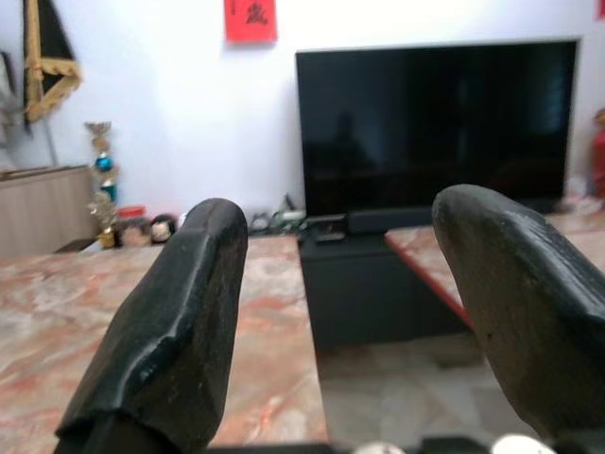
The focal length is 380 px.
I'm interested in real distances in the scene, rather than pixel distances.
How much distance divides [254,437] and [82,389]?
0.304 meters

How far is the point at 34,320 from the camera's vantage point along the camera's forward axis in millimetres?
562

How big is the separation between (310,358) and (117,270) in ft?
1.693

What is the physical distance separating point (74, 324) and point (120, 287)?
0.436 ft

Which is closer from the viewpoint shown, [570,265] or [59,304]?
[570,265]

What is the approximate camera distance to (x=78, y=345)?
0.480 meters

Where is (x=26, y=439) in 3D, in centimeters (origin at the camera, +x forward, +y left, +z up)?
(33.2, 23.9, -18.9)

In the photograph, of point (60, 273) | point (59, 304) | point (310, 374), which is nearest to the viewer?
point (310, 374)

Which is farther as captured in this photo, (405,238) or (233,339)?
(405,238)

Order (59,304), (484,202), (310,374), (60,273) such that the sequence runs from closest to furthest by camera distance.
(484,202)
(310,374)
(59,304)
(60,273)

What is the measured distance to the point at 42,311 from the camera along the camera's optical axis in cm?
58.9

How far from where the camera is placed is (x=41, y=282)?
724 millimetres

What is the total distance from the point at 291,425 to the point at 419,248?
512 millimetres

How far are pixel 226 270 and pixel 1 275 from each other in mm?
945

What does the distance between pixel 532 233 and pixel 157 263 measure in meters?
0.067

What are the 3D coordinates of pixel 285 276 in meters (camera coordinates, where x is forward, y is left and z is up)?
(0.660, 0.028, -0.094)

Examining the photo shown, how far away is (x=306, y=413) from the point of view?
33.5 cm

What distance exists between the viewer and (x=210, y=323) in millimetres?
65

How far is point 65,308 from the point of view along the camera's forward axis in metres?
0.595

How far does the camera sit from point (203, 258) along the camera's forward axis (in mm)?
67

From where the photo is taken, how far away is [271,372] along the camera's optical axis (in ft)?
1.307

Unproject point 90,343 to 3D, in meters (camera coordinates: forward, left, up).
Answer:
(0.483, 0.269, -0.155)

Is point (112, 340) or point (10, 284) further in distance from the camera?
point (10, 284)
